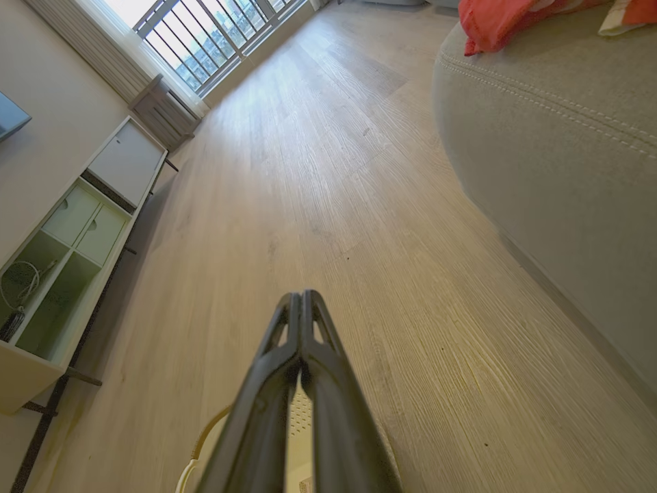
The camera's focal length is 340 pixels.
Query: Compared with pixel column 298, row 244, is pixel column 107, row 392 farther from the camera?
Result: yes
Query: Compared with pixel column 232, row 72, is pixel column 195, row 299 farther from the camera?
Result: no
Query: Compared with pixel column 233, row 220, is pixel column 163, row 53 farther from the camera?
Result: yes
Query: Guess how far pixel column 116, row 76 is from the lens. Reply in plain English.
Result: 3.01 m from the camera.
